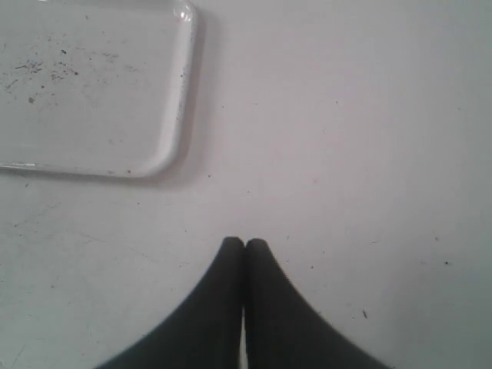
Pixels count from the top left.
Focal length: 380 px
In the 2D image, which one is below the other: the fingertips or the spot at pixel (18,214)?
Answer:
the fingertips
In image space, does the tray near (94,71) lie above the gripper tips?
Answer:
yes
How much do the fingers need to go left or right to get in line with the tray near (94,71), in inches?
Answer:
5.1 in to the left
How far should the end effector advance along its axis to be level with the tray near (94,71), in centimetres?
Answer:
24.7 cm
